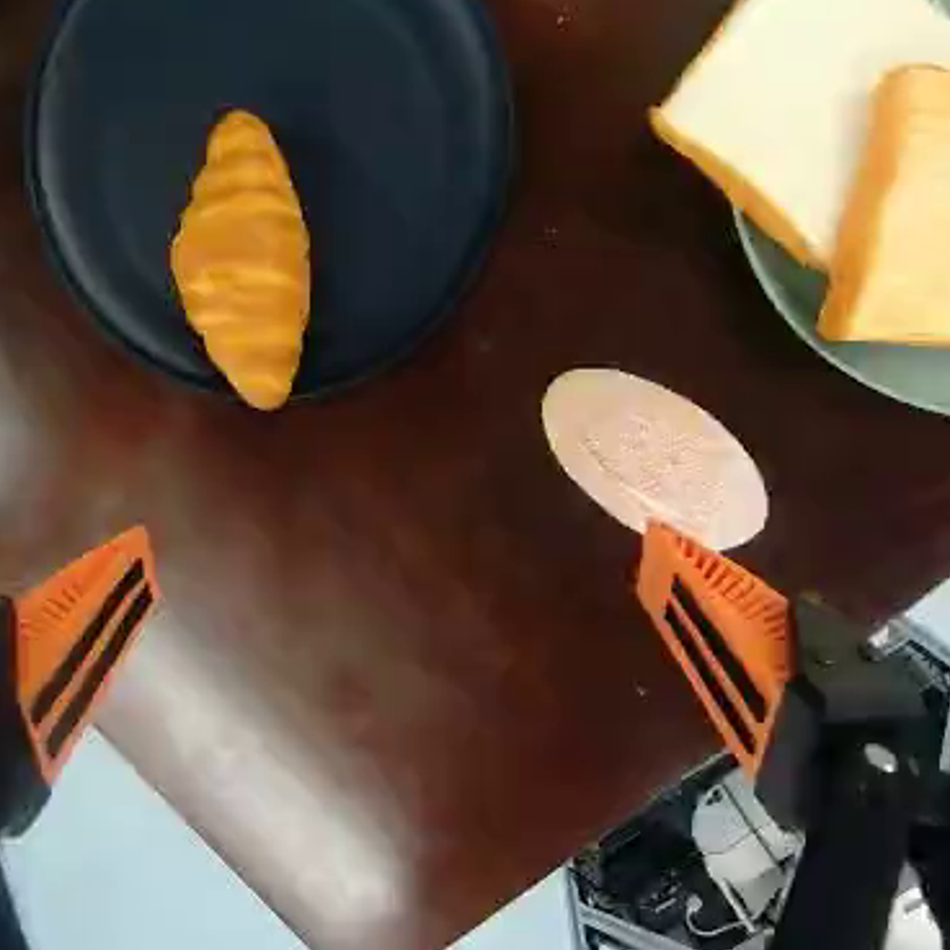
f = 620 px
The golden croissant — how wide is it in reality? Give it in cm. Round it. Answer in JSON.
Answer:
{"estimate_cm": 6}
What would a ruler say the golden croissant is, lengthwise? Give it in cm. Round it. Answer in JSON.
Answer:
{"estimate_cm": 14}
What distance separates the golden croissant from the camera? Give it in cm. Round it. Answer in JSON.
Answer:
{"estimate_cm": 29}
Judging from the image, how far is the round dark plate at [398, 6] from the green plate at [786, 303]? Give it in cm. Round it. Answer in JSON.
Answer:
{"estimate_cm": 24}
